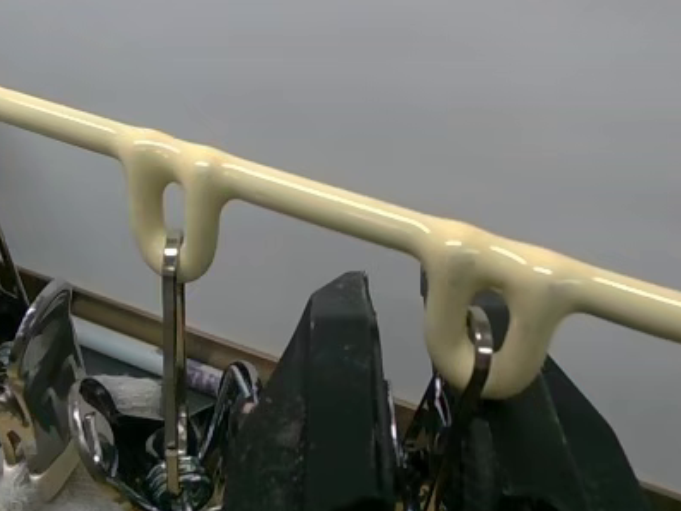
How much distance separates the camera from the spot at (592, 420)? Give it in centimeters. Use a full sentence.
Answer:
The spot at (592, 420) sits 6.9 cm from the camera.
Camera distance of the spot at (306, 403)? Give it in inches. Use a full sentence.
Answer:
Measured from the camera, the spot at (306, 403) is 2.7 in away.
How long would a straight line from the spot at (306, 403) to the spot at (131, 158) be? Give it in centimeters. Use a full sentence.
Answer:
The vector from the spot at (306, 403) to the spot at (131, 158) has a length of 3.8 cm.
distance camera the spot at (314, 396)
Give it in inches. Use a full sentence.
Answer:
The estimated depth of the spot at (314, 396) from the camera is 2.7 in.
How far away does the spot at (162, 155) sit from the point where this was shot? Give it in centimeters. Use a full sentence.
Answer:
Measured from the camera, the spot at (162, 155) is 8.2 cm away.
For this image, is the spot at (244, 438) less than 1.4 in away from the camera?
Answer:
No
